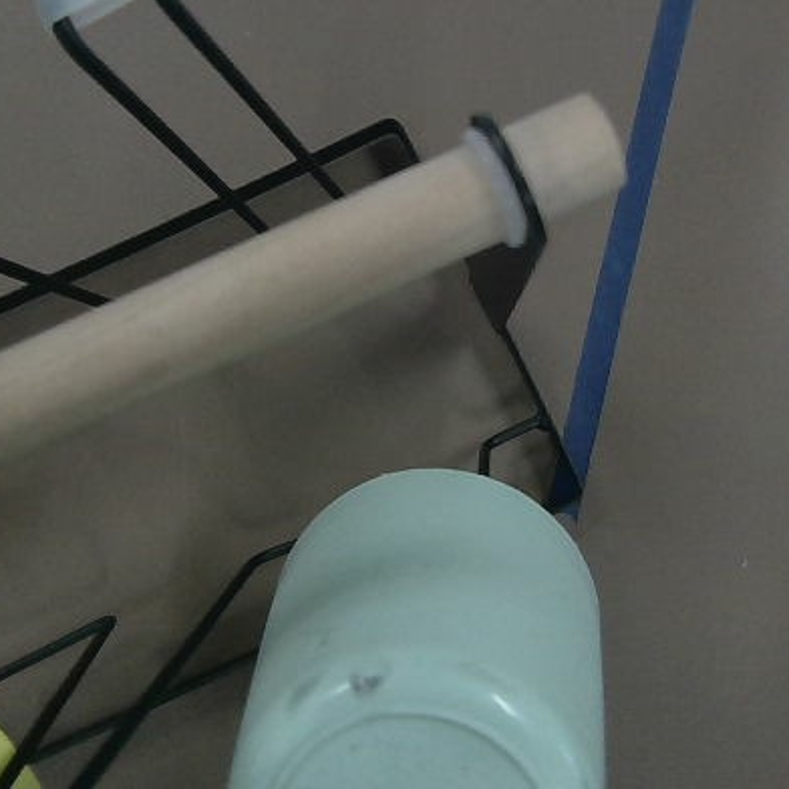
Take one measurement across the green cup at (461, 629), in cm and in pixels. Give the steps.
Real size ~ 6.1 cm
Endpoints: (266, 629), (598, 629)
Size in the image = 598 - 266 = 332 px
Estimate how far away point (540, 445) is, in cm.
29.4
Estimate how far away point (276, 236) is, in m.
0.123
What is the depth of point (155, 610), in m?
0.291
